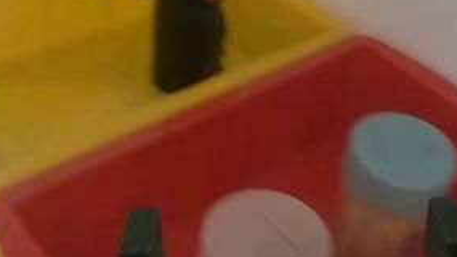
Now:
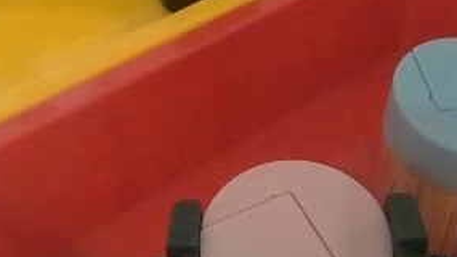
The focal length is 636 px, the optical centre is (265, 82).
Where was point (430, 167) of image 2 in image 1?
[378, 198]
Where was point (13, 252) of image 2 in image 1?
out of view
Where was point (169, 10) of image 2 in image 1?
[164, 90]
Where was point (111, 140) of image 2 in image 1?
[141, 180]
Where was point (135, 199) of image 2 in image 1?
hidden
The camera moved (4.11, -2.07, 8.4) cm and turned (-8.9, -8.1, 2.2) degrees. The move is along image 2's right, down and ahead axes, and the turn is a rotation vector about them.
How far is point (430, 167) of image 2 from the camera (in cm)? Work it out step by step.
In image 1: (378, 198)
Lens distortion: small
Corrected for the turn = (378, 198) rotated by (8.9, 8.1, -2.2) degrees = (474, 94)
Parallax in y = 94 − 167 = -73 px
Pixels from centre = 94 − 82 = 12 px
Depth = (focal length × move down − pixels from centre × move ahead) / parallax = (636 × (-2.07) − 12 × 8.4) / (-73) = (-1316.52 − 100.8) / (-73) = -1417.32 / (-73) = 19.4 cm
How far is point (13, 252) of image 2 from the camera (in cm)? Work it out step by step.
In image 1: out of view, so can't triangulate
Depth ≈ 22.8 cm
